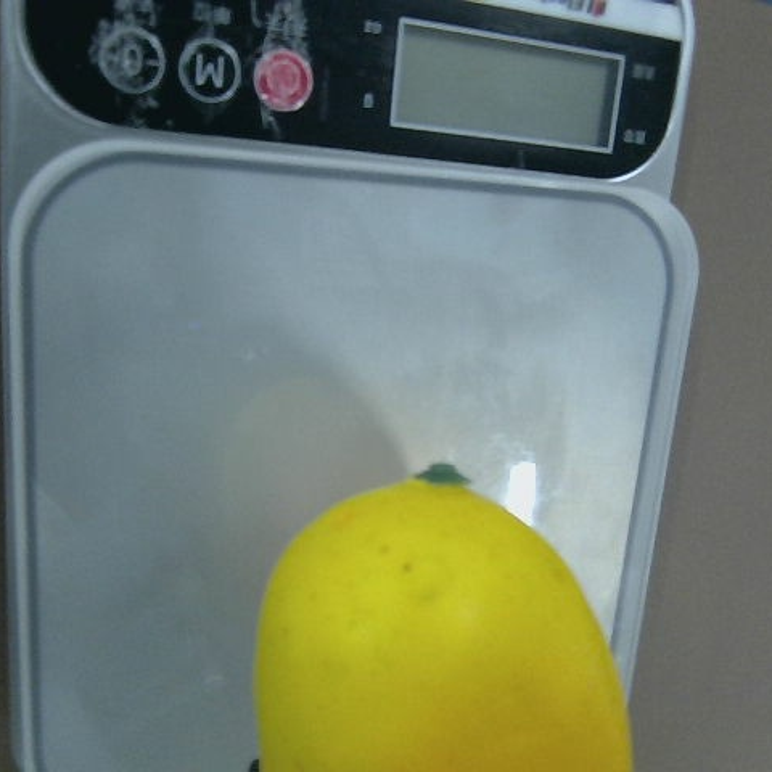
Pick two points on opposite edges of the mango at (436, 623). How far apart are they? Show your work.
Physical size ≈ 6.2 cm
Opposite edges: (259, 623), (597, 623)
Size in pixels = 597 - 259 = 338 px
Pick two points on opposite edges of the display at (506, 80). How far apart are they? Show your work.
Physical size ≈ 2.1 cm
Opposite edges: (499, 141), (512, 37)
Size in pixels = √((512 - 499)² + (141 - 37)²) = 105 px
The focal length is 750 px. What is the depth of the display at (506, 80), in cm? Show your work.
Depth = focal length · physical size / size in pixels = 750 · 2.1 / 105 = 15.0 cm
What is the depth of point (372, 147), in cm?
15.3
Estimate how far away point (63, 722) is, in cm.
16.3
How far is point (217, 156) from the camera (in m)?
0.145
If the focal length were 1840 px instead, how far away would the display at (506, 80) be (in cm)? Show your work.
Depth = focal length · physical size / size in pixels = 1840 · 2.1 / 105 = 36.8 cm
